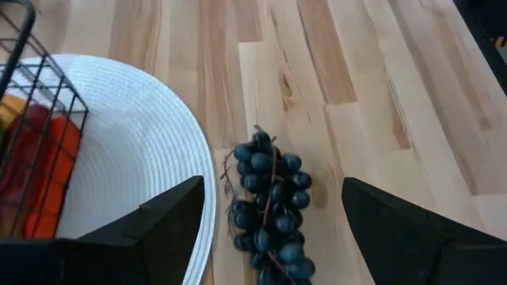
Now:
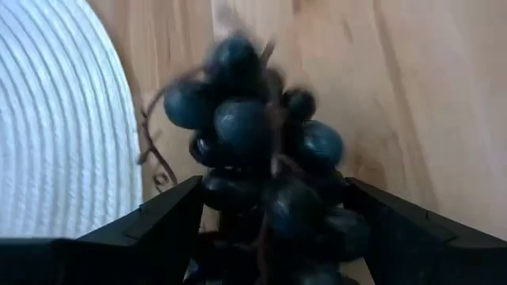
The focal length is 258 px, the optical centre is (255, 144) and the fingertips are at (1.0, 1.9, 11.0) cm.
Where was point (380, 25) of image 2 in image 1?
[326, 117]
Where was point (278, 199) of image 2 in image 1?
[274, 188]
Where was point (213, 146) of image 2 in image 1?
[249, 168]
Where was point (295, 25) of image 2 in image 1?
[285, 116]
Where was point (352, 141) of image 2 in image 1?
[311, 171]
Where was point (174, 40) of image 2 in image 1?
[228, 126]
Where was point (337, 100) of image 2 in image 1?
[303, 150]
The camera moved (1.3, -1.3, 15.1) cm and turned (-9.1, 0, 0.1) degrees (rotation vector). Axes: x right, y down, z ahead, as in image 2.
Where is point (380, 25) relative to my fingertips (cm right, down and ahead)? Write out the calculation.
Match in image 1: (326, 117)
Lens distortion: small
With the camera's turn undone = (326, 117) rotated by (9.1, 0, -0.1) degrees = (328, 74)
Disparity in x = 328 − 380 = -52 px
Pixels from centre = 328 − 255 = 73 px
Depth = (focal length × move right − pixels from centre × move ahead) ÷ disparity = (258 × 1.3 − 73 × 15.1) ÷ (-52) = (335.4 − 1102.3) ÷ (-52) = -766.9 ÷ (-52) = 14.7 cm
Right of the camera = (x − centre x) × depth ÷ focal length = (380 − 255) × 14.7 ÷ 258 = 7.1 cm
Down from the camera = (y − centre y) × depth ÷ focal length = (25 − 144) × 14.7 ÷ 258 = -6.8 cm
From the fingertips = (right, down, depth) − fingertips = (7.1, -6.8, 14.7) − (1.0, 1.9, 11.0) = (6.1, -8.7, 3.7) cm
Between the fingers? no
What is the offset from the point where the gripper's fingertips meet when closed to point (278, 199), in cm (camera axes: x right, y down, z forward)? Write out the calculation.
Match in image 1: (274, 188)
Lens distortion: small
With the camera's turn undone = (274, 188) rotated by (9.1, 0, -0.1) degrees = (274, 147)
Disparity in y = 147 − 199 = -52 px
Pixels from centre = 147 − 144 = 3 px
Depth = (focal length × move down − pixels from centre × move ahead) ÷ disparity = (258 × (-1.3) − 3 × 15.1) ÷ (-52) = (-335.4 − 45.3) ÷ (-52) = -380.7 ÷ (-52) = 7.3 cm
Right of the camera = (x − centre x) × depth ÷ focal length = (278 − 255) × 7.3 ÷ 258 = 0.7 cm
Down from the camera = (y − centre y) × depth ÷ focal length = (199 − 144) × 7.3 ÷ 258 = 1.6 cm
From the fingertips = (right, down, depth) − fingertips = (0.7, 1.6, 7.3) − (1.0, 1.9, 11.0) = (-0.3, -0.3, -3.7) cm
Between the fingers? maybe
